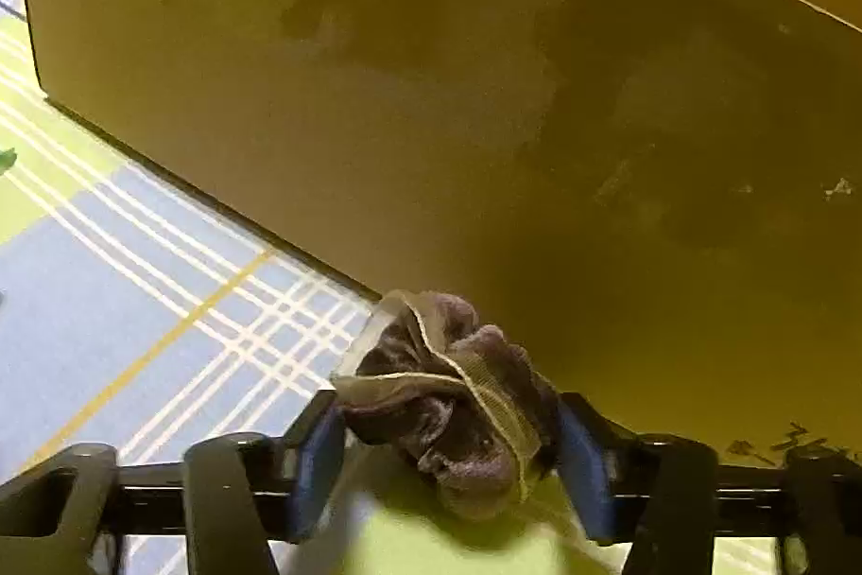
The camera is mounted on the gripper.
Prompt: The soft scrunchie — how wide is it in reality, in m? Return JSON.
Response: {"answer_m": 0.030}

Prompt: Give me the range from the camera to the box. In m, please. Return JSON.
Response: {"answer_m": 0.145}

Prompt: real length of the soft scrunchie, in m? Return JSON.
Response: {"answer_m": 0.045}

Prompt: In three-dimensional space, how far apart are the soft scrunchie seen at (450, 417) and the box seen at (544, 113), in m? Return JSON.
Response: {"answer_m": 0.064}

